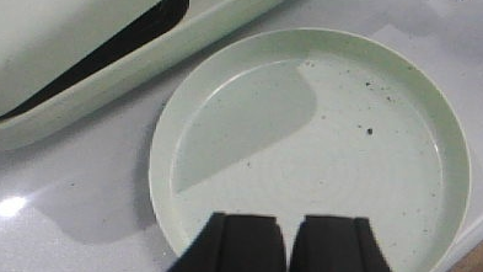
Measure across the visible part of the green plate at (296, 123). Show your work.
Actual size ≈ 18.4 cm
Opposite edges: (157, 125), (469, 177)
Size in pixels = sqrt((469 - 157)^2 + (177 - 125)^2) = 316 px
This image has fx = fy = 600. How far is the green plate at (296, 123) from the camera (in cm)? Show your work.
Depth = focal length * actual size / size in pixels = 600 * 18.4 / 316 = 34.9 cm
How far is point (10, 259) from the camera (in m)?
0.34
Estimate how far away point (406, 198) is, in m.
0.35
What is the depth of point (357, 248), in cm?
10.2
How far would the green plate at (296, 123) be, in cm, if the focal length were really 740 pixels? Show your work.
Depth = focal length * actual size / size in pixels = 740 * 18.4 / 316 = 43.1 cm
